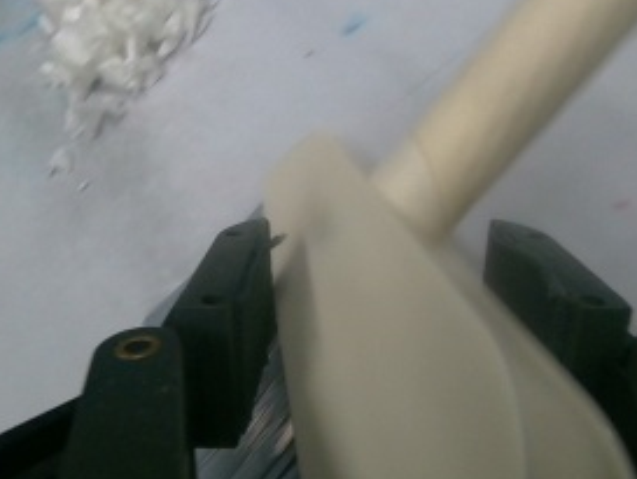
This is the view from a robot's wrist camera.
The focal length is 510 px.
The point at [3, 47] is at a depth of 11.3 inches.
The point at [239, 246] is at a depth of 3.8 inches.
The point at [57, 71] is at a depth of 10.4 inches.
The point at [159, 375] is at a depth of 2.6 inches.
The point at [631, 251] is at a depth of 6.0 inches.
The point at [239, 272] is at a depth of 3.4 inches.
